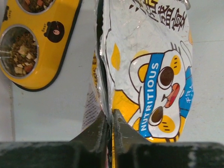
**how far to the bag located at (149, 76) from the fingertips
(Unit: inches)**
Approximately 2.3 inches

